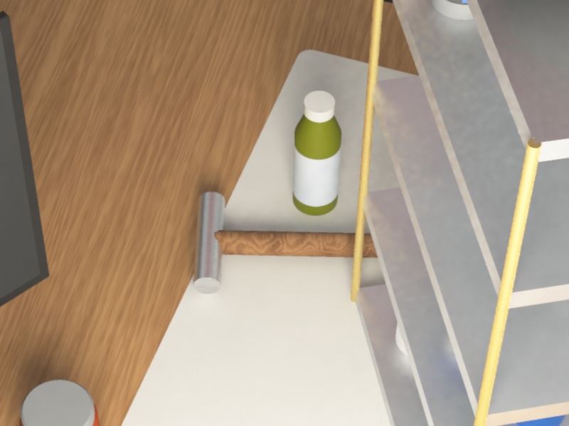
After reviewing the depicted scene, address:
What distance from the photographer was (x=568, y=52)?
991 millimetres

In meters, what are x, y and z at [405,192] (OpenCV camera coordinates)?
(0.096, -0.017, 1.307)

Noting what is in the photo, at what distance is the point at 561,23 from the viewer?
1.007m

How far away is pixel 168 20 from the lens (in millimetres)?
1859

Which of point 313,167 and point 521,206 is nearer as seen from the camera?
point 521,206

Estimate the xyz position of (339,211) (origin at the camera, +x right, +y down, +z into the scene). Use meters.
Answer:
(0.057, -0.001, 1.678)

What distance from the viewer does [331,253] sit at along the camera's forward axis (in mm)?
1624

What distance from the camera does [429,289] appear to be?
1414mm

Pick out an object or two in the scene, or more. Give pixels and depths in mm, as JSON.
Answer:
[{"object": "bottle", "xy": [316, 156], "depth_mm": 1605}]

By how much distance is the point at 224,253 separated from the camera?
1.626 m

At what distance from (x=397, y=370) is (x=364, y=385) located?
3.5 centimetres

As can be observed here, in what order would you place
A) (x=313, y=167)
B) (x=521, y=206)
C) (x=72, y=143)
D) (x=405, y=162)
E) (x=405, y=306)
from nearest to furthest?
(x=521, y=206) < (x=405, y=162) < (x=405, y=306) < (x=313, y=167) < (x=72, y=143)

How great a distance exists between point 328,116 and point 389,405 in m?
0.285

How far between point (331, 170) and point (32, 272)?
35.4 centimetres

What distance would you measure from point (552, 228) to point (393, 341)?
1.589 ft

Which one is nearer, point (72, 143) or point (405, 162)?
point (405, 162)

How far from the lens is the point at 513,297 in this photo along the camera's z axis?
3.467ft

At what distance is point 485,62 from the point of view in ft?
3.896
